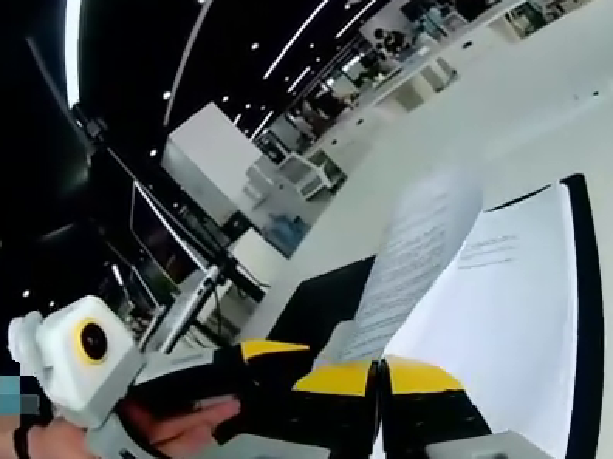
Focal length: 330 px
Question: Report the depth value at point <144, 370>.
Options: 199 mm | 340 mm
Answer: 199 mm

Question: Need to know the nearer one: point <514, 102> or point <313, 195>.
Options: point <313, 195> | point <514, 102>
Answer: point <514, 102>

Question: Please tell me the depth of point <452, 428> as seen from the camera.
Options: 42 mm | 120 mm | 59 mm | 84 mm
Answer: 59 mm

Question: If I'm looking through this camera, how far away is point <575, 19>?
Options: 113 mm | 879 mm | 443 mm | 224 mm
Answer: 443 mm

Question: Point <205, 164> from point <288, 119>, distance?
Options: 992 mm | 1698 mm
Answer: 1698 mm

Question: From point <452, 428>, how far is point <575, 19>?
Options: 1369 mm | 873 mm
Answer: 873 mm

Question: Quick one: depth of point <205, 164>?
Options: 7359 mm | 4503 mm
Answer: 4503 mm

Question: For this image, determine the depth of point <288, 119>.
Options: 5342 mm | 11369 mm | 3662 mm | 7793 mm
Answer: 5342 mm

